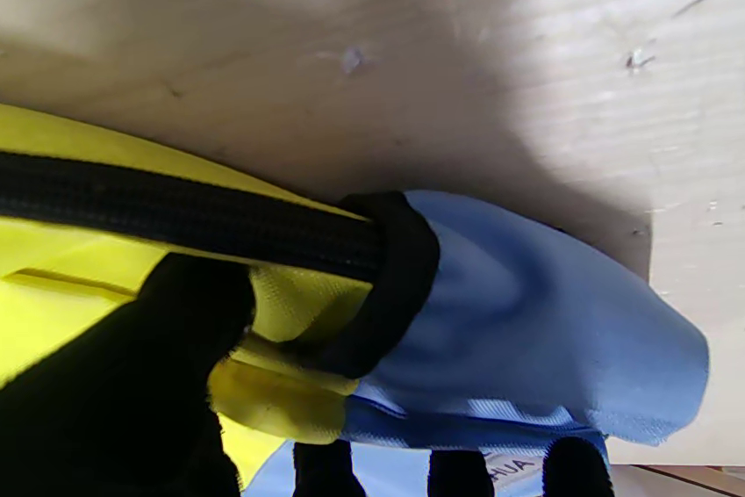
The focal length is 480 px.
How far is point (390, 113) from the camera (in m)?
0.100
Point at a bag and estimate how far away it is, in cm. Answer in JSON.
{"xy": [457, 331], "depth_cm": 10.4}
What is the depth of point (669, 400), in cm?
11.6
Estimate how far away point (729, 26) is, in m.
0.077
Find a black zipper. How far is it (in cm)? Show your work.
Position in the image: (130, 202)
Opposite edges: (110, 232), (120, 167)
Size in pixels = √((120 - 110)² + (232 - 167)²) = 66 px
Physical size ≈ 1.1 cm
Distance = focal length · physical size / size in pixels = 480 · 1.1 / 66 = 8.0 cm
